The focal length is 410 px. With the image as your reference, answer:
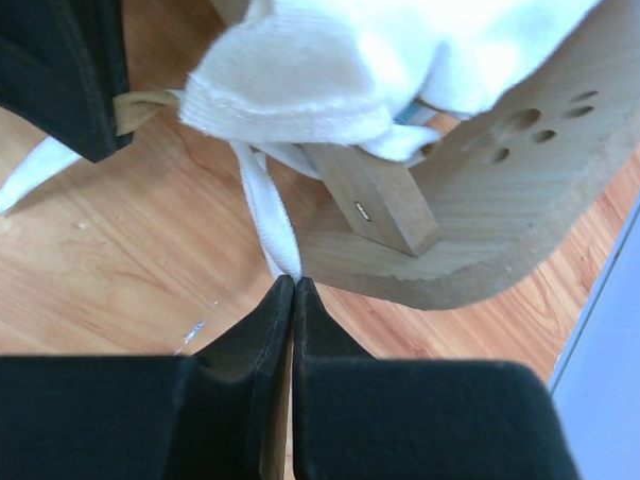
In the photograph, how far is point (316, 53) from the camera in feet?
0.286

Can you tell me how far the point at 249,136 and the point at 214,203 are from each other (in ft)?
0.420

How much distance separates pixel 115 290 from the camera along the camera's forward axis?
20.1 cm

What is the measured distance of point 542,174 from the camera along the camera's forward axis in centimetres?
13.8

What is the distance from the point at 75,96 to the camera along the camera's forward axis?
0.122m

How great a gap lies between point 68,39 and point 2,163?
10.4 centimetres

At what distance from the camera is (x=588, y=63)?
0.662ft

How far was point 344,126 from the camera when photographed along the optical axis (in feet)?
0.328

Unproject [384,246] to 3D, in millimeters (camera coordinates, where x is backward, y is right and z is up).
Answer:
(-157, 24, -3)

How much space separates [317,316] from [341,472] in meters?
0.075

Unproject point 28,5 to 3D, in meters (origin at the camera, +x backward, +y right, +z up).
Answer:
(-0.099, -0.072, 0.058)

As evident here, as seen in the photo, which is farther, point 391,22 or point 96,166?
point 96,166

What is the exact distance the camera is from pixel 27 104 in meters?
0.125

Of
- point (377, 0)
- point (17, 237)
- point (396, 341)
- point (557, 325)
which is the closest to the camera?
point (377, 0)

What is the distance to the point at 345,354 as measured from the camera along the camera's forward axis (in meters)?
0.080

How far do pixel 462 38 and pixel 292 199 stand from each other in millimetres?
153

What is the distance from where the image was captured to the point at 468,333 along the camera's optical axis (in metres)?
0.323

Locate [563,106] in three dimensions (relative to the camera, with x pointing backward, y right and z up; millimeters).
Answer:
(-177, 105, 57)

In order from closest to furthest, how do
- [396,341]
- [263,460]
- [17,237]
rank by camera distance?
1. [263,460]
2. [17,237]
3. [396,341]

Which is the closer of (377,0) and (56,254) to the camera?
(377,0)

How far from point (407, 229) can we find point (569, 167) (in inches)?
2.20

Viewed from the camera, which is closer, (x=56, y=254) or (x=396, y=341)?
(x=56, y=254)

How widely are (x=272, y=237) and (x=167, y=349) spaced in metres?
0.113
